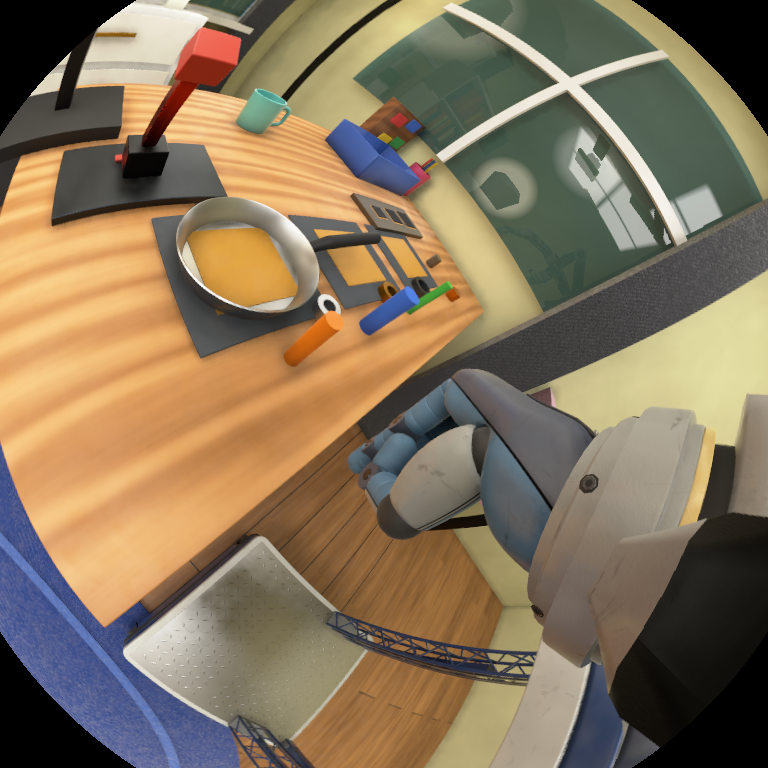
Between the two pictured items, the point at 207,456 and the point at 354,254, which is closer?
the point at 207,456

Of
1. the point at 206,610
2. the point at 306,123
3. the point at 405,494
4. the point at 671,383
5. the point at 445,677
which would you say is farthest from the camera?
the point at 445,677

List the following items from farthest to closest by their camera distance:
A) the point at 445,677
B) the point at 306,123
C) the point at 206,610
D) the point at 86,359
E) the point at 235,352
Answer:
the point at 445,677 > the point at 306,123 > the point at 206,610 > the point at 235,352 > the point at 86,359

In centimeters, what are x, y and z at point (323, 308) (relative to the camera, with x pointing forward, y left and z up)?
(32.3, 7.4, 9.2)

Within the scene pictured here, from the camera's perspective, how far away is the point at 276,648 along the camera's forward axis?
49.0 centimetres

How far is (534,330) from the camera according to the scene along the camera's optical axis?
30.47 inches

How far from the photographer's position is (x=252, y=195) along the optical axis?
12.63 inches

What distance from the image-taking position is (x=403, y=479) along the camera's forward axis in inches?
3.37

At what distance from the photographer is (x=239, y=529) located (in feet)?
2.454

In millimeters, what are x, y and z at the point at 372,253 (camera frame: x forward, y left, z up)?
(503, 23, 258)

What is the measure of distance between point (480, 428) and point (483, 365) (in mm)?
886

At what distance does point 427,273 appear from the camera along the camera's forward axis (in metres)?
0.681

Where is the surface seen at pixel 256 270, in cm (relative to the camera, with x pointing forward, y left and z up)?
(28.0, 14.9, 13.3)

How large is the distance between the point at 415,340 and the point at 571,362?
1.966 ft

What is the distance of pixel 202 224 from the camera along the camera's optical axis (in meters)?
0.236

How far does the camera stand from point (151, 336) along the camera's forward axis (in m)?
0.176

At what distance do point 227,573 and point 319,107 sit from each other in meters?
1.990

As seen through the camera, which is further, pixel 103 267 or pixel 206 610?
pixel 206 610

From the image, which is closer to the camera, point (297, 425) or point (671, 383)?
point (297, 425)

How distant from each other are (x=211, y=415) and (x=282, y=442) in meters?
0.072

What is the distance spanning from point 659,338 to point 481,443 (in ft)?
3.863

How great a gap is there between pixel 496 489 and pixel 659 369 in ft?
3.999

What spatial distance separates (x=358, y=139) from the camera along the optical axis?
0.577 m
